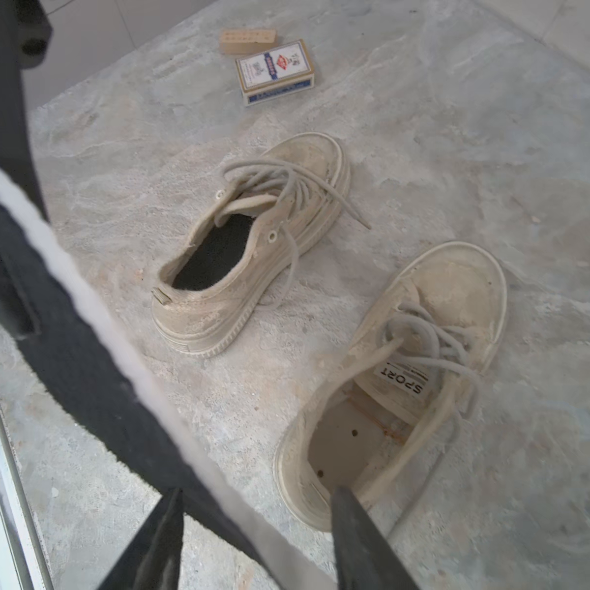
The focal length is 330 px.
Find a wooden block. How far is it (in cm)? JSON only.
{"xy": [247, 40], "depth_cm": 44.6}
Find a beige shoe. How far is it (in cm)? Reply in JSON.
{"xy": [385, 398], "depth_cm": 24.6}
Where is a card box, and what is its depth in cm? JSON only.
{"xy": [276, 72], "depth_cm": 41.1}
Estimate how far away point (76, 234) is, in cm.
39.4
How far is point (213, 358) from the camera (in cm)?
31.9
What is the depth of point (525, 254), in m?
0.315
